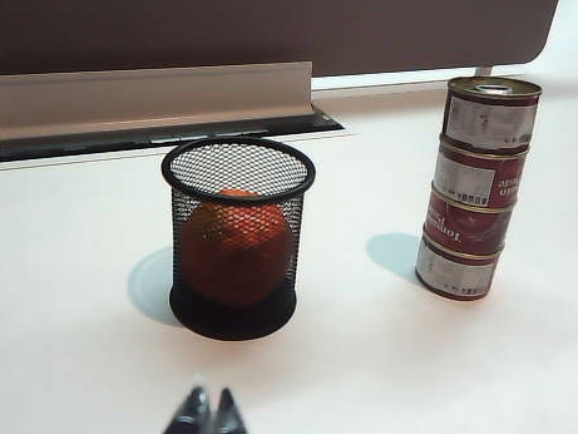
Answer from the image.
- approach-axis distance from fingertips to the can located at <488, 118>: 24.5 centimetres
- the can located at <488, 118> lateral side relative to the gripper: right
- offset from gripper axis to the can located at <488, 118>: right by 13.7 centimetres, then down by 4.8 centimetres
